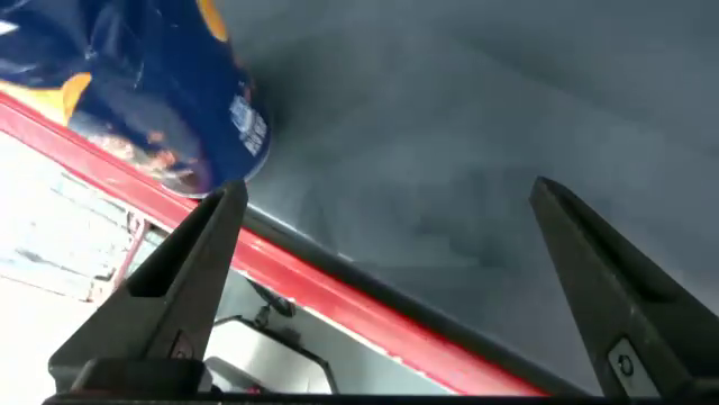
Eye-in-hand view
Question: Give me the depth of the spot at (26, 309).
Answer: Approximately 105.0 cm

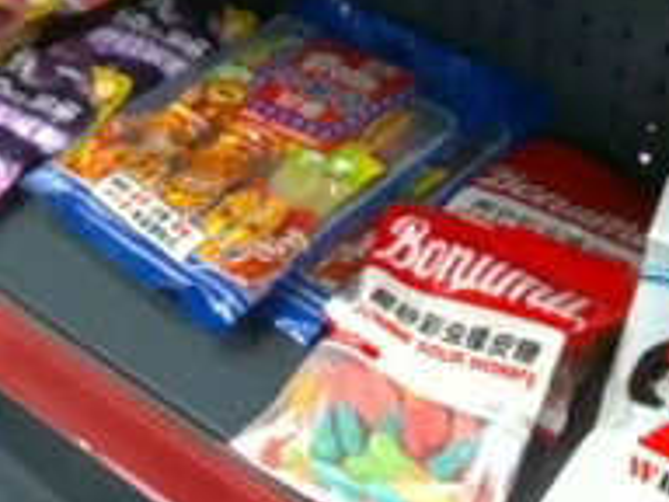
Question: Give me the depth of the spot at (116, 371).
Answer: Approximately 55.1 cm

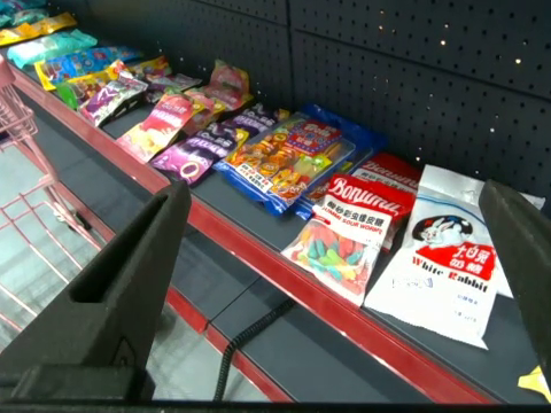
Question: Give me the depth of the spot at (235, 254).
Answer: Approximately 56.5 cm

